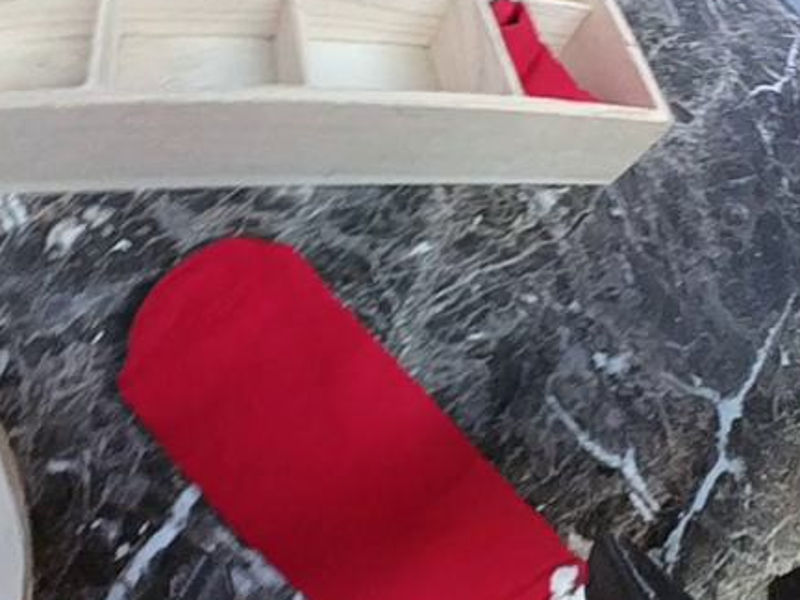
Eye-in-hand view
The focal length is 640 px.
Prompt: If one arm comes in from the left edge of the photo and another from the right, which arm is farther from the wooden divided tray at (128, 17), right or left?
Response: Right.

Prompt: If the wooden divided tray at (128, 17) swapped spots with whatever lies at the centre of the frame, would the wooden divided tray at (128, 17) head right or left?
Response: Right.

